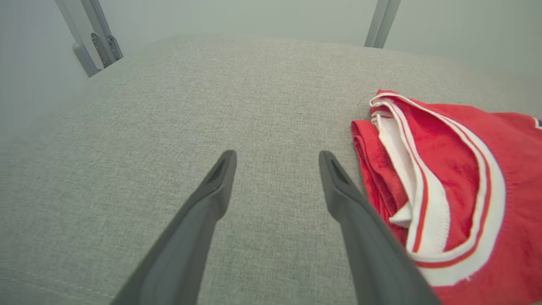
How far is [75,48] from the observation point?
60.5cm

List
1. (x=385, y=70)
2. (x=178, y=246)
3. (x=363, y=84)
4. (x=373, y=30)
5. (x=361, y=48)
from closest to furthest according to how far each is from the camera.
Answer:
1. (x=178, y=246)
2. (x=363, y=84)
3. (x=385, y=70)
4. (x=361, y=48)
5. (x=373, y=30)

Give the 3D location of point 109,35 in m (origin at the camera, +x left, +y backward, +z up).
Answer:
(0.575, -0.708, 0.398)

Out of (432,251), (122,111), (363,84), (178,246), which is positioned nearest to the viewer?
(178,246)

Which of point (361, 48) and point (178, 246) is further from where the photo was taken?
point (361, 48)

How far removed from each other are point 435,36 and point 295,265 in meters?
0.843

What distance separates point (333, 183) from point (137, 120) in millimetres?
203

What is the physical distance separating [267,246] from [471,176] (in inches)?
5.96

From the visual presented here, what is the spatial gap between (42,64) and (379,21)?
97.7 cm

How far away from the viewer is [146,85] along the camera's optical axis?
25.0cm

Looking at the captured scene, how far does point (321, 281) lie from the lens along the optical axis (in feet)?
0.414

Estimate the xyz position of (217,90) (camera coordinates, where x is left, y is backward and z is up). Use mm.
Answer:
(62, -242, 67)

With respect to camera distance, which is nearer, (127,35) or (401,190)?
(401,190)

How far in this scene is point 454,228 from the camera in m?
0.120

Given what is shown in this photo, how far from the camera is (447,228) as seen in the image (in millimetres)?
118

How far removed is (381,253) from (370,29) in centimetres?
78.0

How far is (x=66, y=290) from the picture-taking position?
120mm

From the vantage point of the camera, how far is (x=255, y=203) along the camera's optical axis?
0.153m

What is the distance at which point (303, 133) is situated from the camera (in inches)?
7.79

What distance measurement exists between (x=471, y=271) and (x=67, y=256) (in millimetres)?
244

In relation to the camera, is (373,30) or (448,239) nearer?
(448,239)

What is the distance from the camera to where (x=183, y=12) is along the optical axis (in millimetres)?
655

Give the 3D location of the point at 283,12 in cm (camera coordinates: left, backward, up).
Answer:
(-3.9, -64.0, 42.3)
